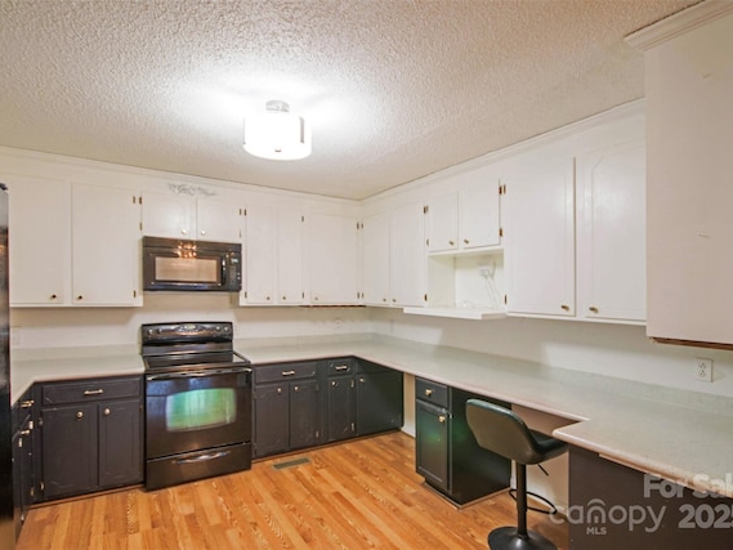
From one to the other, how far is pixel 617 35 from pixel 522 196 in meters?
1.13

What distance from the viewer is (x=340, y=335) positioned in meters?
4.51

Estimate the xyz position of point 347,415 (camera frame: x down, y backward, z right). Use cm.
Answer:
(129, -378, -18)

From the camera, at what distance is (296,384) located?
356cm

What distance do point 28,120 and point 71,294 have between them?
49.6 inches

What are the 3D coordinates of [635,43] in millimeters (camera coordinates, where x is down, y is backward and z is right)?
(-894, -1587, 1038)

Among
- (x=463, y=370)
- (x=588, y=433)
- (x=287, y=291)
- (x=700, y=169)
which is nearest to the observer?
(x=700, y=169)

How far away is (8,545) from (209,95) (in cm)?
191

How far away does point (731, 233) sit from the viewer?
136 cm

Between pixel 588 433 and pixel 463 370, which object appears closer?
pixel 588 433

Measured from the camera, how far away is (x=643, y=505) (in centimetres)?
153

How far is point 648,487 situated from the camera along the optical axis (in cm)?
151

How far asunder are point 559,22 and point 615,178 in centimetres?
95

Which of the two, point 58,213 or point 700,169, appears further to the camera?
point 58,213

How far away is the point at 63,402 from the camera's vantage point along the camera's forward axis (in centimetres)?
271

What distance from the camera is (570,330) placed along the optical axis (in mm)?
2663

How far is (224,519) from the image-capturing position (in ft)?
8.35

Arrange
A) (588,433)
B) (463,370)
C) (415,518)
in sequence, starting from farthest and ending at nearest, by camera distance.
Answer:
(463,370) → (415,518) → (588,433)

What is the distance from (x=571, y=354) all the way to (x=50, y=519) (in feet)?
11.2

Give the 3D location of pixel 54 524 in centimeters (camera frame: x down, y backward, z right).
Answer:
(150, -246, -188)

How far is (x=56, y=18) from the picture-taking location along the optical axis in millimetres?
1452

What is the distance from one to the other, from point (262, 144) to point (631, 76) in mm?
1734

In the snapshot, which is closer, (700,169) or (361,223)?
(700,169)
